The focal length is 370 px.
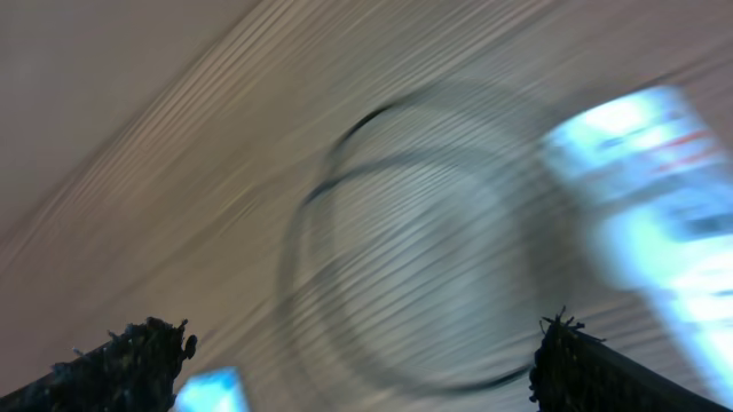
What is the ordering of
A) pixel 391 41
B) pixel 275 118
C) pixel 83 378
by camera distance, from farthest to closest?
1. pixel 275 118
2. pixel 391 41
3. pixel 83 378

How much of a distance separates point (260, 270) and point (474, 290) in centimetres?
20.1

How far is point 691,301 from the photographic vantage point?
0.223m

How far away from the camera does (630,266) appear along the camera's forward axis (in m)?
0.234

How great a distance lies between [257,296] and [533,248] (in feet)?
0.835

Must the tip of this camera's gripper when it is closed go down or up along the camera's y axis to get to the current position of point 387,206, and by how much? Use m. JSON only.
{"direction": "up", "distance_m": 0.033}

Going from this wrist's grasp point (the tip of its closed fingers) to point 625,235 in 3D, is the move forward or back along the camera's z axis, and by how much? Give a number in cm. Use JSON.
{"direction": "forward", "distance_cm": 13.0}

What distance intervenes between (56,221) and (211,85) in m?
0.294

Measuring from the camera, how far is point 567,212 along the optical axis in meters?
0.268

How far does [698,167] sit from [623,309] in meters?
0.104

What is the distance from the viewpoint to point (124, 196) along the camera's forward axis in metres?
0.431

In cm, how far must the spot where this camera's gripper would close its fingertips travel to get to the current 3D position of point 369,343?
24.6

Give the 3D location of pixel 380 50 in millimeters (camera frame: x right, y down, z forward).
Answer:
(15, -131, 317)

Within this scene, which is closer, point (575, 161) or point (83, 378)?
point (83, 378)

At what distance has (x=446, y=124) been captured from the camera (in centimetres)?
29.9

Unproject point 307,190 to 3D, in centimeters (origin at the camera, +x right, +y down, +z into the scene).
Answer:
(-5.1, -1.3, 34.4)

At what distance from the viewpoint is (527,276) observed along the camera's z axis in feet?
0.915

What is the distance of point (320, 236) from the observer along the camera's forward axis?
34.0 cm

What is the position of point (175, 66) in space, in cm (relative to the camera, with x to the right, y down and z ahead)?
(-19.7, -14.5, 38.8)

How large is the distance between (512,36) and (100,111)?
1.348 ft

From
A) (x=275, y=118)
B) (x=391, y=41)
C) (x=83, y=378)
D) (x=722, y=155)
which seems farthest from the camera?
(x=275, y=118)

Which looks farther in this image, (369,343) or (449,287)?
(369,343)

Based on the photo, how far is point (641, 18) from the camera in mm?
251

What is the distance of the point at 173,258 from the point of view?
0.404m

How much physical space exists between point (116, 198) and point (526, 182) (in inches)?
17.43

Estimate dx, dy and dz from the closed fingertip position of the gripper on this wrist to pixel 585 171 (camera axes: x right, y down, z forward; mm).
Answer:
(147, -57, 150)

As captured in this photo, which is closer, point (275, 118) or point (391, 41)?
point (391, 41)
